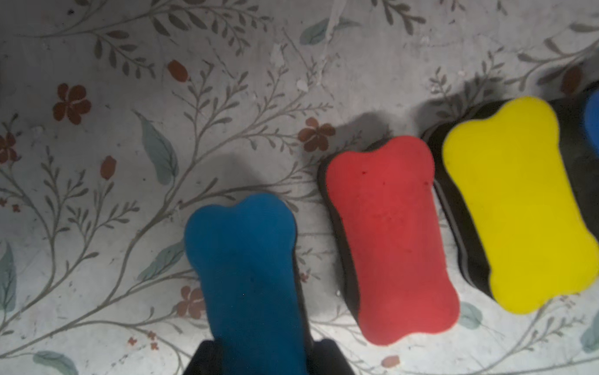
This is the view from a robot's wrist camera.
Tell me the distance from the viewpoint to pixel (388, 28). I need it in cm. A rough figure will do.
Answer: 12 centimeters
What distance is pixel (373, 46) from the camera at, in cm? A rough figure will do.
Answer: 12 centimeters
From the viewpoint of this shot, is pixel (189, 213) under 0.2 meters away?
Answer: yes
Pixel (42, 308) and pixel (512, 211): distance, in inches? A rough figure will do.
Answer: 8 inches
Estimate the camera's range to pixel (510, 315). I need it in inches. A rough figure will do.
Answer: 5 inches
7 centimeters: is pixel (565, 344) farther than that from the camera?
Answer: yes
